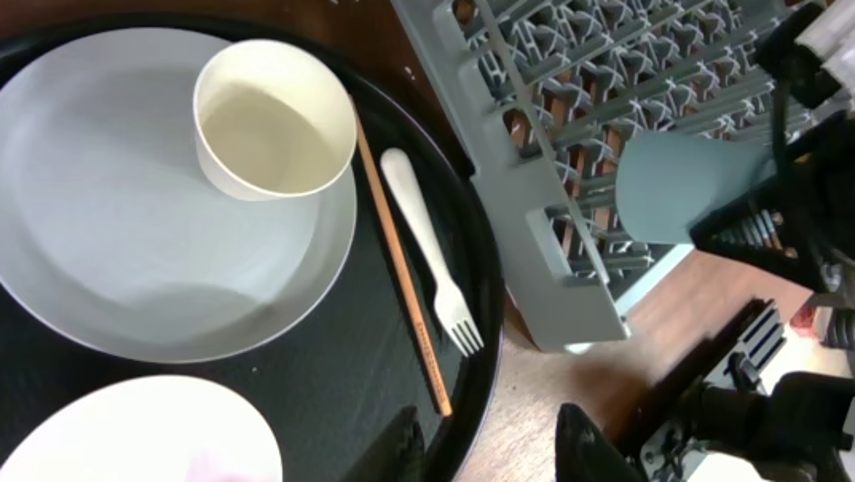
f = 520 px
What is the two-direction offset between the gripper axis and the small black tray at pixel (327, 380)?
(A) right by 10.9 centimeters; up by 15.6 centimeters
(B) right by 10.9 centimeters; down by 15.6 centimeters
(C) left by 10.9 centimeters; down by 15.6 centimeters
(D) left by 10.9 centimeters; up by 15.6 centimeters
(C)
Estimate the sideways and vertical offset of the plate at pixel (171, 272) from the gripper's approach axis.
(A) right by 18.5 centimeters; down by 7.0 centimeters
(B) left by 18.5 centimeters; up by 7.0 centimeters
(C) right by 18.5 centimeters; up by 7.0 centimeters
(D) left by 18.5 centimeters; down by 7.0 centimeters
(D)
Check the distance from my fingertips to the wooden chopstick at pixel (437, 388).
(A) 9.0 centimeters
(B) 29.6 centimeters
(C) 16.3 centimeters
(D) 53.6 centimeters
(B)
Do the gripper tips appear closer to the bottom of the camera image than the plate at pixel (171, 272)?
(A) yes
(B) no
(A)
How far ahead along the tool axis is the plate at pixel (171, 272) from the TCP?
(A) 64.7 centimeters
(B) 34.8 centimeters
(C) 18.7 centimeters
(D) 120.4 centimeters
(C)
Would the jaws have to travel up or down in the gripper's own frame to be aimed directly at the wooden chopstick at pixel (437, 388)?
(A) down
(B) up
(A)
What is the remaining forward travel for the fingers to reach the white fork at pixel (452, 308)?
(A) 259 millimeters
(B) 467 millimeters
(A)
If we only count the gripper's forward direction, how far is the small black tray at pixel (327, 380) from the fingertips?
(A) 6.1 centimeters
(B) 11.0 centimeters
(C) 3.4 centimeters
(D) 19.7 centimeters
(D)
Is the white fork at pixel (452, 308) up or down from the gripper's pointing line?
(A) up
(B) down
(B)
